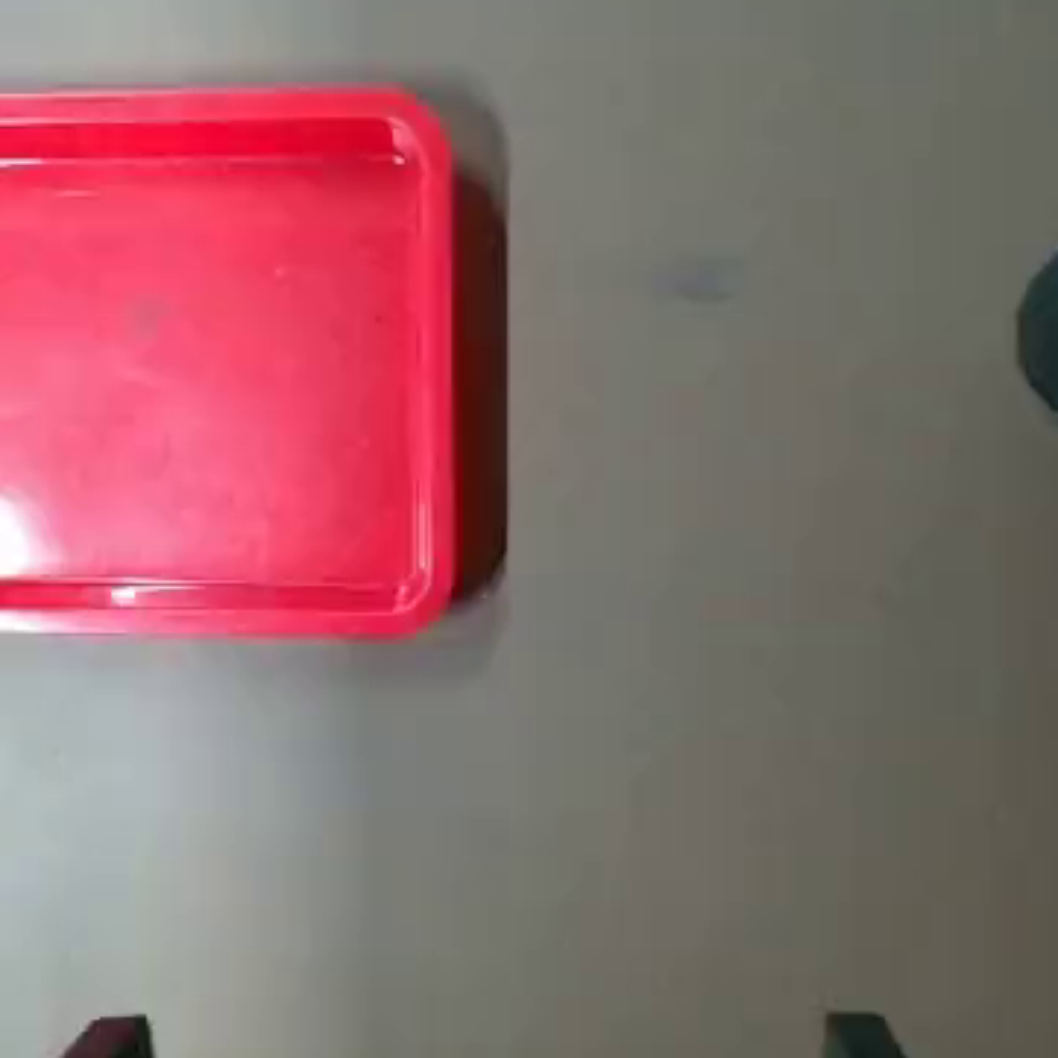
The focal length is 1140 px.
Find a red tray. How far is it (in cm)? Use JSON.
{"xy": [130, 335], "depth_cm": 58.6}
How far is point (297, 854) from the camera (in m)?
0.628
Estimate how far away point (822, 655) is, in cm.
59.1
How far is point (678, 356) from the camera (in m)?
0.571
